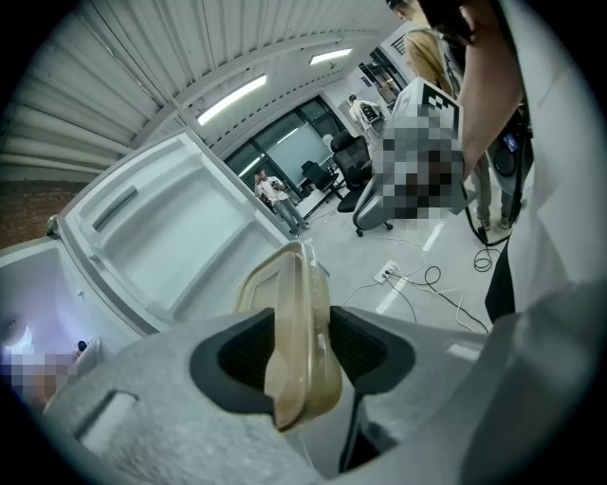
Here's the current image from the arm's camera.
(1) how far the spot at pixel column 321, row 134 from the spot at pixel column 225, row 125
In metres, please. Roughly is fine.
Solution: 2.5 m
(2) how far the spot at pixel column 331, row 206 from the spot at pixel column 211, row 240
In metres, please. Roughly is fine.
Solution: 3.0 m
(3) how far the spot at pixel column 317, row 225 from the spot at pixel column 428, row 300
In metres, please. Roughly is fine.
Solution: 2.4 m
(4) Is the spot at pixel column 225, row 125 in excess of 1 m from the lens?
Solution: yes
